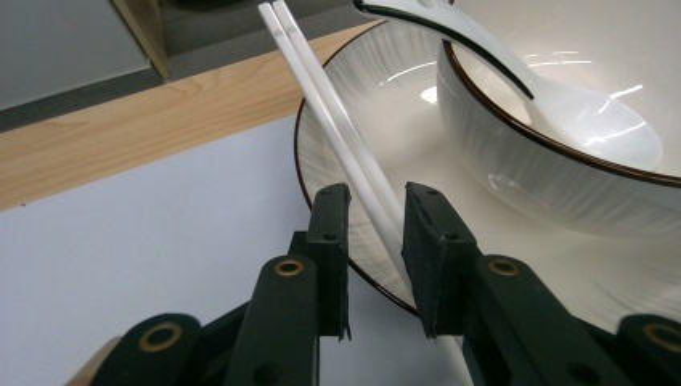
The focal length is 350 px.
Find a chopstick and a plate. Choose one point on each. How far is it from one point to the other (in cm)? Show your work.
Chopstick: pixel (360, 164), depth ≈ 12.1 cm
Plate: pixel (611, 277), depth ≈ 12.6 cm
Offset across the image ≈ 10.0 cm
Depth offset = 12.6 - 12.1 = 0.5 cm
Total distance = sqrt(offset across the image^2 + depth offset^2) = sqrt(10.0^2 + 0.5^2) = 10.0 cm
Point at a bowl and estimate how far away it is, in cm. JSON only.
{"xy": [599, 44], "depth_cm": 13.9}
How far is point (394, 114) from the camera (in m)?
0.18
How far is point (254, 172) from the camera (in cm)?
17.9
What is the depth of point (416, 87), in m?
0.18
